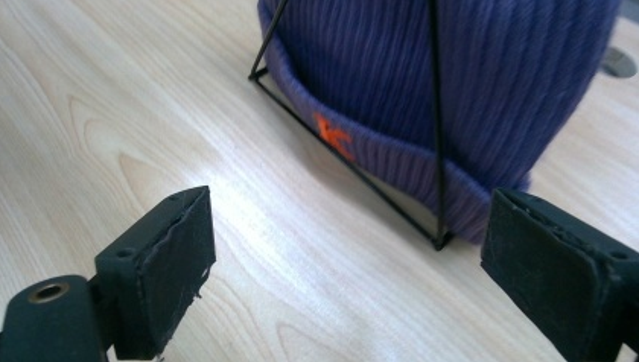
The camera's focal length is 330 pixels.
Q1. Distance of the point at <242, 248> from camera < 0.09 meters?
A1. No

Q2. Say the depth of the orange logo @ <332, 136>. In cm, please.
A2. 20.7 centimeters

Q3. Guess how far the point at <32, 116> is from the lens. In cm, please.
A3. 23.3 centimeters

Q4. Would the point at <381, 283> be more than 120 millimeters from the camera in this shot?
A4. Yes

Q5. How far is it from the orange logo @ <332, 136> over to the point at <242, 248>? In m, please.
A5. 0.087 meters

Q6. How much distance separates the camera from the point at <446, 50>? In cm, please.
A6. 13.3 centimeters

